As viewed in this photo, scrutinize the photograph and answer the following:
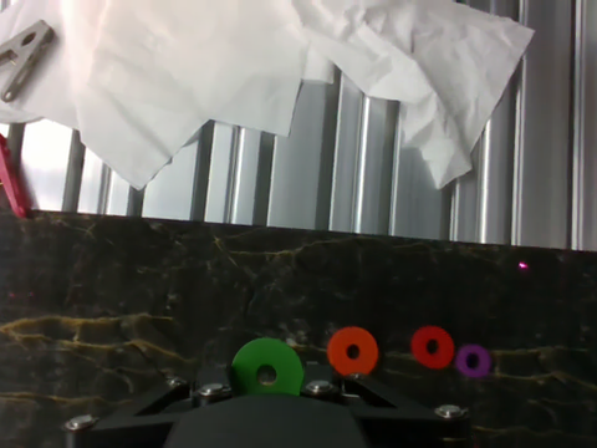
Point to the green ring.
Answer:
(269, 370)

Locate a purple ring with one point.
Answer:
(474,361)

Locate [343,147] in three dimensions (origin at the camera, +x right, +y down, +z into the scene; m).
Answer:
(0.029, -0.050, 0.366)

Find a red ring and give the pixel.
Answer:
(432,346)

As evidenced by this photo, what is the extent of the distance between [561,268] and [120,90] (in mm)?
303

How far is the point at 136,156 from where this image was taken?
0.35 metres

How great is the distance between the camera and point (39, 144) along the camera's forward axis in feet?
1.15

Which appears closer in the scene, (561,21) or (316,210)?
(316,210)

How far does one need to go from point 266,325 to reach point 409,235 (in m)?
0.11

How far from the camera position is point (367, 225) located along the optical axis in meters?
0.36

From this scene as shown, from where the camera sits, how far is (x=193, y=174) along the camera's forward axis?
1.170 ft

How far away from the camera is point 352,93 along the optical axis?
1.215ft

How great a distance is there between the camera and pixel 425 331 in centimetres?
34.8

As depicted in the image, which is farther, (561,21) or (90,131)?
(561,21)

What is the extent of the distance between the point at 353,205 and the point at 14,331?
22.3 centimetres

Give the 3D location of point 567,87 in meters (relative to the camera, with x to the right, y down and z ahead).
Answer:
(0.178, -0.090, 0.381)

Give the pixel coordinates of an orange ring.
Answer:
[352, 352]

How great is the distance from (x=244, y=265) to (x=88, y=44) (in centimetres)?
17.5

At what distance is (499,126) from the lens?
37.4 cm

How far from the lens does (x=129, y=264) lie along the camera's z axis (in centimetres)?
34.6
